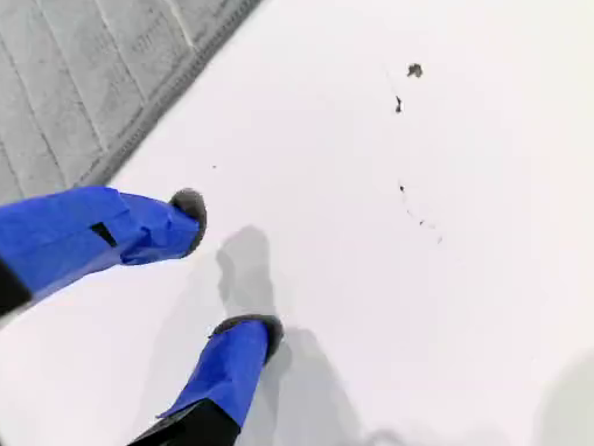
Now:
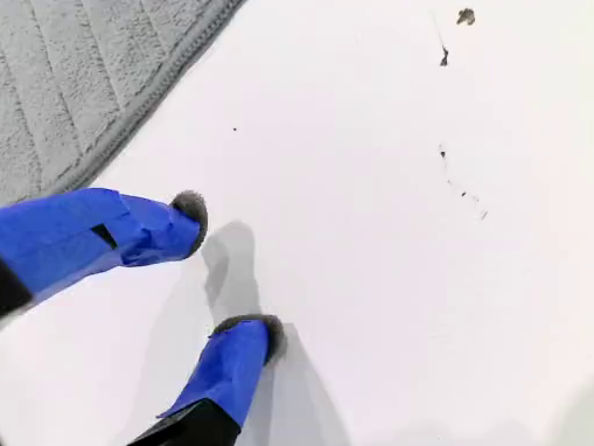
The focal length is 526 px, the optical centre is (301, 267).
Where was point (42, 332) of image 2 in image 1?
[36, 350]
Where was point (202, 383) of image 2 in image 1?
on the gripper
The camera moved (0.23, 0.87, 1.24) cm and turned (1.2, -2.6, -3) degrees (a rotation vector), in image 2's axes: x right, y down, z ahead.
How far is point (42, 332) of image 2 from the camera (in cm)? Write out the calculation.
Match in image 1: (36, 350)
Lens distortion: small
Without the rotation = (36, 350) rotated by (-1.2, 2.6, 3) degrees = (60, 346)
Parallax in x = 60 − 42 = 18 px
Pixels from centre = 60 − 301 = -241 px
Depth = (focal length × move right − pixels from centre × move ahead) / parallax = (526 × 0.23 − (-241) × 1.24) / 18 = (120.98 − (-298.84)) / 18 = 419.82 / 18 = 23.3 cm
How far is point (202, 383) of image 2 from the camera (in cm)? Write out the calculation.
Match in image 1: it moves with the camera, so can't triangulate
Estimated depth ≈ 11.3 cm
